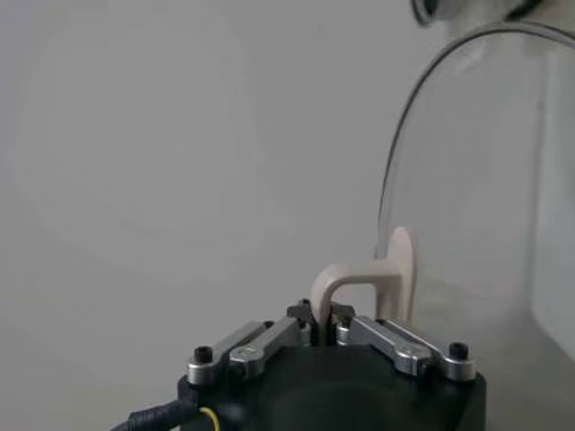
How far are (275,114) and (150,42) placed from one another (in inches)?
9.36

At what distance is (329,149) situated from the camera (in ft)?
2.061

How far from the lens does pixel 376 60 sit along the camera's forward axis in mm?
586

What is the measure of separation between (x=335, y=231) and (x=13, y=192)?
0.621 m

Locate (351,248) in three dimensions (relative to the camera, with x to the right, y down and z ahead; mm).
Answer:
(111, 57, 661)

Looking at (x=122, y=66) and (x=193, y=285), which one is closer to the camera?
(x=122, y=66)

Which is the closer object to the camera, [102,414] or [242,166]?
[242,166]

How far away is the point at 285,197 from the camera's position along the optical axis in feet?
2.165

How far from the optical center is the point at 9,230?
77.0 cm

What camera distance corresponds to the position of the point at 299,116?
0.624m

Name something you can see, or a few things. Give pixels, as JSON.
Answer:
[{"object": "cover", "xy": [529, 187]}]

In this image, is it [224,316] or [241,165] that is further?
[224,316]

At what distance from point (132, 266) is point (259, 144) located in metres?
0.342

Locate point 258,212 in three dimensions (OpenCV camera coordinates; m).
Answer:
(-0.050, -0.005, 0.675)

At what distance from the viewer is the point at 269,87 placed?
621 millimetres

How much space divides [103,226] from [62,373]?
0.354 meters

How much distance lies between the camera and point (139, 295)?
75.3cm

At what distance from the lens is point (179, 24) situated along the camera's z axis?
0.622m
